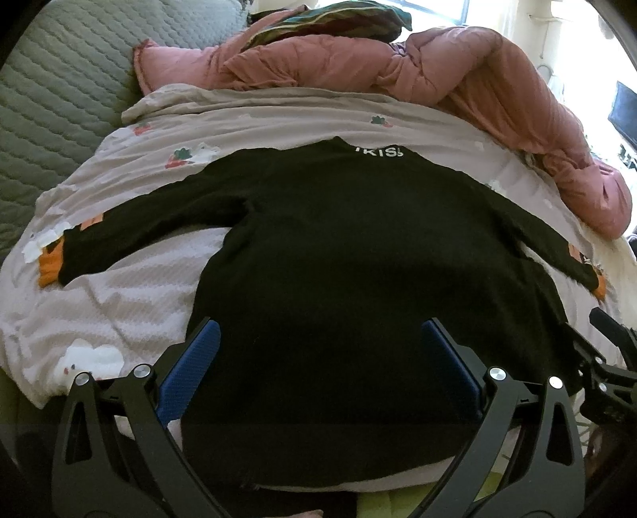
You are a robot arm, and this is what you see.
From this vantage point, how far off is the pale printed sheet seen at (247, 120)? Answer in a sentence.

The camera is separated from the pale printed sheet seen at (247, 120) by 18.3 in.

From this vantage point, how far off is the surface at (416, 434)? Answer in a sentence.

The camera is separated from the surface at (416, 434) by 5.0 in.

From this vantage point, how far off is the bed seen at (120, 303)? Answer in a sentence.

The camera is separated from the bed seen at (120, 303) by 6.5 in.

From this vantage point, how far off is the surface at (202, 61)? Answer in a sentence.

The camera is separated from the surface at (202, 61) by 20.8 in.

